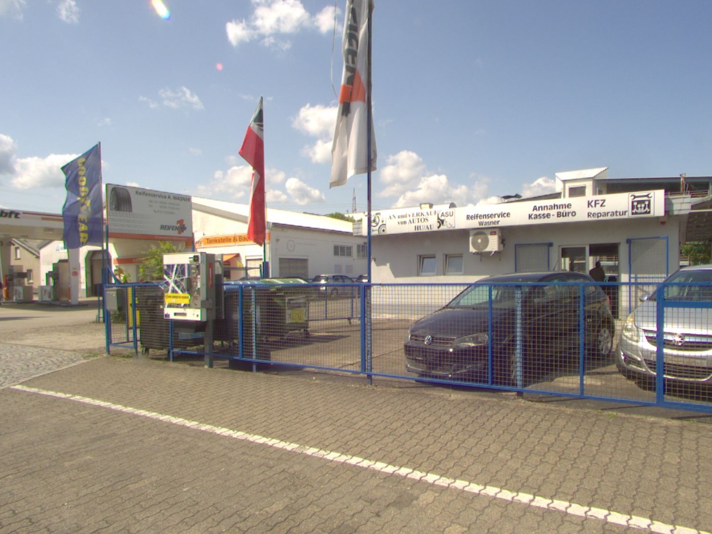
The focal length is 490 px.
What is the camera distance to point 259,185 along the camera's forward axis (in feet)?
43.6

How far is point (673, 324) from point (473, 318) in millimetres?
2065

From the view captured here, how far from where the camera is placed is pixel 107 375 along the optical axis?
754 centimetres

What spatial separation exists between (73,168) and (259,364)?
551 inches

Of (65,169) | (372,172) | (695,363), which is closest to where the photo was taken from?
(695,363)

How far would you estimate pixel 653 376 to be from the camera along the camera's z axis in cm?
514

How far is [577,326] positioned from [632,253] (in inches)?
376

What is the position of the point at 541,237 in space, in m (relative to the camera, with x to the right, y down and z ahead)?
(5.44, -0.83, 14.04)

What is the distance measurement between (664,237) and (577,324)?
365 inches

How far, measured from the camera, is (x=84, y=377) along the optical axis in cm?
748

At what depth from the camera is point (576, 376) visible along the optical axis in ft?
21.2

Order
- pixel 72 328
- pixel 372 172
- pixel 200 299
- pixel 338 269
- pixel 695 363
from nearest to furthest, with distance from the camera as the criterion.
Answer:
pixel 695 363
pixel 372 172
pixel 200 299
pixel 72 328
pixel 338 269

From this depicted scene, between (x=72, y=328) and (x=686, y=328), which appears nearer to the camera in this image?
(x=686, y=328)

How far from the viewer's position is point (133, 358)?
355 inches

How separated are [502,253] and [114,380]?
11.1 metres

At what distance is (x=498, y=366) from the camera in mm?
5948

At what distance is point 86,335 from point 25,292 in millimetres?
23341

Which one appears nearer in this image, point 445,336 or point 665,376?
point 665,376

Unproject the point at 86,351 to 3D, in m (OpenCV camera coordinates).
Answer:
(-5.38, 1.63, 10.11)

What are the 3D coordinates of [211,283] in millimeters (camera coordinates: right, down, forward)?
(-2293, 266, 7970)

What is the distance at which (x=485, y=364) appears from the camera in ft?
19.6

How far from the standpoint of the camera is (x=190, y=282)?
25.5 feet

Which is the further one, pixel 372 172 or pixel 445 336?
pixel 372 172
